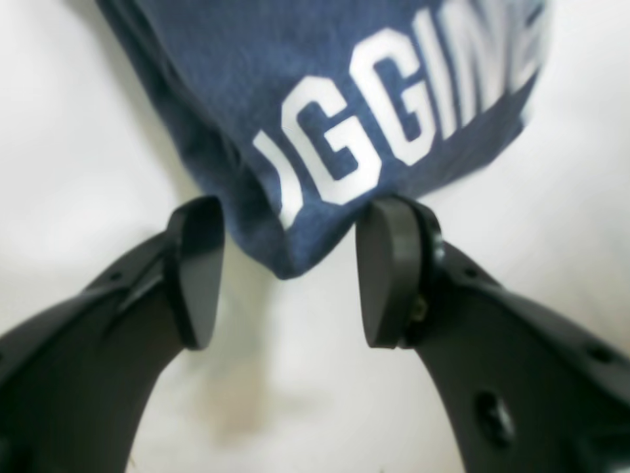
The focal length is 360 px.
- farther one between the surface at (483, 194) and the surface at (165, 357): surface at (483, 194)
- farther one between the surface at (4, 52) and the surface at (340, 173): surface at (4, 52)
- the surface at (33, 259) camera distance (centimetres): 18.0
- true distance the surface at (340, 173) to the surface at (4, 52) (centimetres): 18.6
- lens-to-surface at (163, 173) distance (centimetres): 18.0
- range to the surface at (65, 223) (centimetres): 18.1
